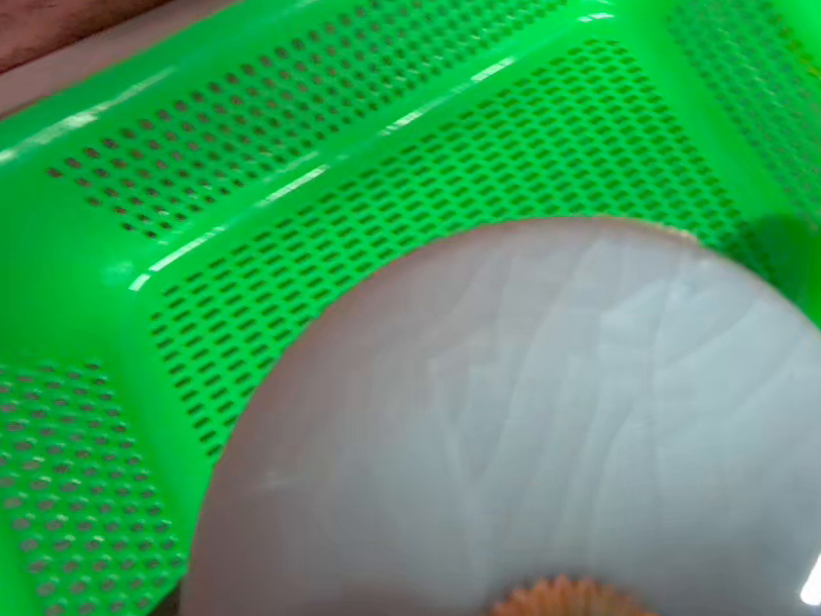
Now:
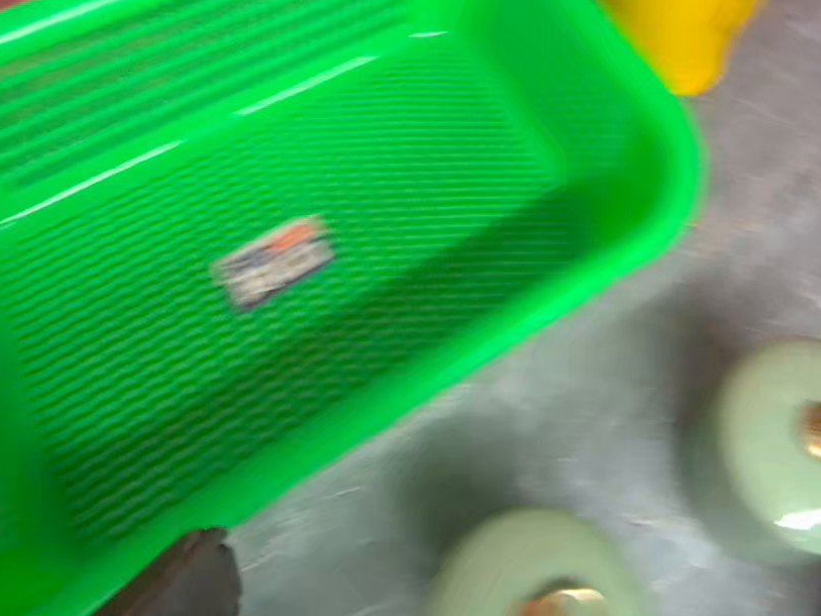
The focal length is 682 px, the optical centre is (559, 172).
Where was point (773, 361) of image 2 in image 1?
out of view
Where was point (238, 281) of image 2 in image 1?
hidden
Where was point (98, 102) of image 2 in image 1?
[239, 140]
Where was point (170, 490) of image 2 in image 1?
hidden
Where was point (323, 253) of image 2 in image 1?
hidden
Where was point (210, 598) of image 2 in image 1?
on the gripper
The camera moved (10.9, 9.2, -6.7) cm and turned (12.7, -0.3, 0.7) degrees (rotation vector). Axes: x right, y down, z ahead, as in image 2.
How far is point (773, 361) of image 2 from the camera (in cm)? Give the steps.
Same point in image 1: out of view, so can't triangulate
Estimated depth: about 29.0 cm
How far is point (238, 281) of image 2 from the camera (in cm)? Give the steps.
Same point in image 1: hidden, so can't triangulate
Estimated depth: about 37.2 cm
